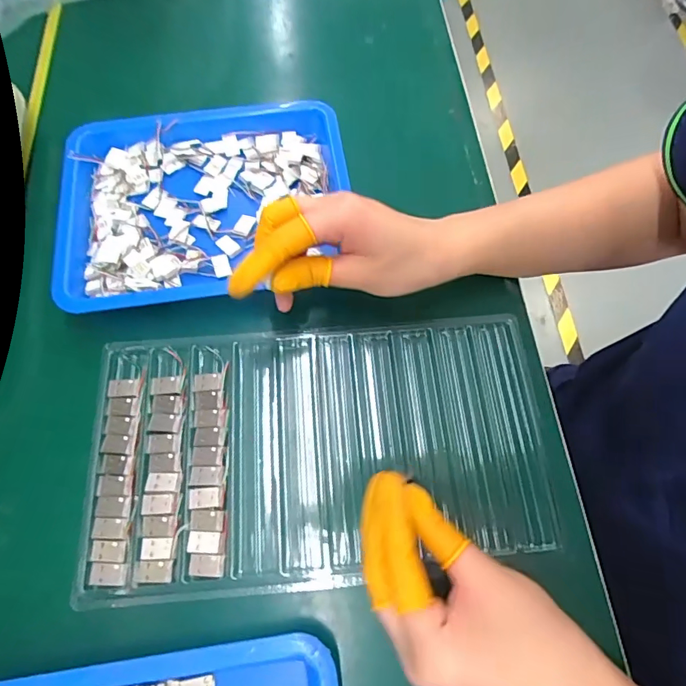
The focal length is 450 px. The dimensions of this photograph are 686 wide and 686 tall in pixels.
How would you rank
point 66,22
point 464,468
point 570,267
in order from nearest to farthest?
point 464,468 → point 570,267 → point 66,22

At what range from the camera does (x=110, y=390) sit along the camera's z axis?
30.2 cm

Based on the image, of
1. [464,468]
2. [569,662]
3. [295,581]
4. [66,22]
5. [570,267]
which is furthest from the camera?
[66,22]

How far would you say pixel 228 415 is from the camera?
0.30 meters

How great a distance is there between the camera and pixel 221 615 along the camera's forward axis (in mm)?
265

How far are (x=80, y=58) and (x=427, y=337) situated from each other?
1.515 feet

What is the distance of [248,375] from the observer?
31.2 cm

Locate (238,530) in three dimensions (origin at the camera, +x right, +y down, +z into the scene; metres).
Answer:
(-0.063, 0.113, 0.272)

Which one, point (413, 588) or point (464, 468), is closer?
point (413, 588)

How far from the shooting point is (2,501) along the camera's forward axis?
294 mm

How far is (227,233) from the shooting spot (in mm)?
350

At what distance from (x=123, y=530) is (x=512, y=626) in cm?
21.8

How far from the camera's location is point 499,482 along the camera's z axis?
29.5 centimetres

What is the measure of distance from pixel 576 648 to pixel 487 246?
0.22m

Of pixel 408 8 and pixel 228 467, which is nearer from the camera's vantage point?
pixel 228 467

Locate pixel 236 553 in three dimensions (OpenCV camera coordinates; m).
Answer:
(-0.063, 0.125, 0.267)

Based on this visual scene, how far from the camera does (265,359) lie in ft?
1.04

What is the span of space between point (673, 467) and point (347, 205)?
0.722 feet

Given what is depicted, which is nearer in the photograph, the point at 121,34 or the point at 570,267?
the point at 570,267

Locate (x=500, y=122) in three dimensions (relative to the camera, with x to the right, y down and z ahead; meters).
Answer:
(0.493, -0.688, 1.410)

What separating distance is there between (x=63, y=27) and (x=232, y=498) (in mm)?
483

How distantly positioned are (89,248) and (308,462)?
0.23m

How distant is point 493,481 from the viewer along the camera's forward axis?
296 mm
